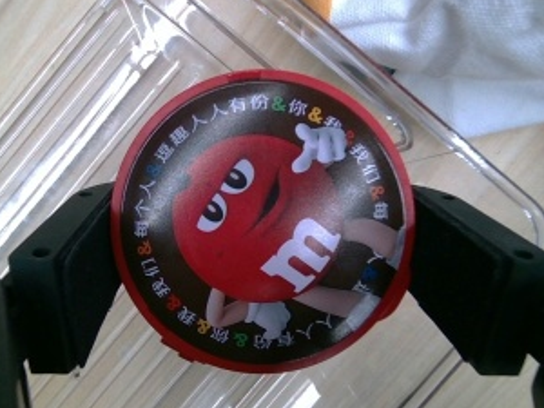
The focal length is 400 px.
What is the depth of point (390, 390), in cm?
16.2
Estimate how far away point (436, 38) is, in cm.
10.1
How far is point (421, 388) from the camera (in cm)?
16.2
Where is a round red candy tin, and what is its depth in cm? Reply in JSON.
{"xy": [262, 204], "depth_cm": 7.2}
